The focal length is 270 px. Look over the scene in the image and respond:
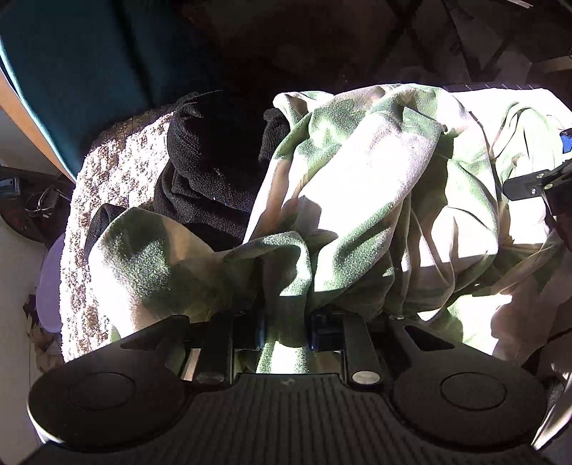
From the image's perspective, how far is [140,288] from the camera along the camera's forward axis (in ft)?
0.30

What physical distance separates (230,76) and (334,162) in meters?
0.37

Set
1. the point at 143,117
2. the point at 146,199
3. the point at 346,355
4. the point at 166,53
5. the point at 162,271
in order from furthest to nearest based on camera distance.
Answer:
1. the point at 143,117
2. the point at 166,53
3. the point at 146,199
4. the point at 162,271
5. the point at 346,355

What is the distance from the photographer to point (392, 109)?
136 mm

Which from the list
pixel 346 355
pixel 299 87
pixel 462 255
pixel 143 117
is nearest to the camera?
pixel 346 355

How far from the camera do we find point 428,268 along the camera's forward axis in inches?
4.96

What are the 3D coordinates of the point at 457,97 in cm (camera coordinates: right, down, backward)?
(27.8, -22.9, -32.4)

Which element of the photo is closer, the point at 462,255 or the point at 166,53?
the point at 462,255

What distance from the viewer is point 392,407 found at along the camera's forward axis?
1.91 inches

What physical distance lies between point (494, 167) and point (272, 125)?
236 millimetres

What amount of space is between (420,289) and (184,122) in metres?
0.20

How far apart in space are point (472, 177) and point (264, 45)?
25.67 inches

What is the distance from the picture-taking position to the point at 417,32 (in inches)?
24.12

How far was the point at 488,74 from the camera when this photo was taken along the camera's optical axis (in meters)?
0.36

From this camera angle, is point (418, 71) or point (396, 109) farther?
point (418, 71)

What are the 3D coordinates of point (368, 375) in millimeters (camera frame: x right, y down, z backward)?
(21, 36, -61)

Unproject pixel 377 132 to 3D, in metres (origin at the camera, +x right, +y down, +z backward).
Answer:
(0.048, -0.056, -0.129)

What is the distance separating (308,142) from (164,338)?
0.13m

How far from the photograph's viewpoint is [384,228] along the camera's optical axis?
112mm

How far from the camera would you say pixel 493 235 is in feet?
0.39

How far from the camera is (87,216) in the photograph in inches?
8.68

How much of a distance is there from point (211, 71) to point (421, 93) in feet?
1.04
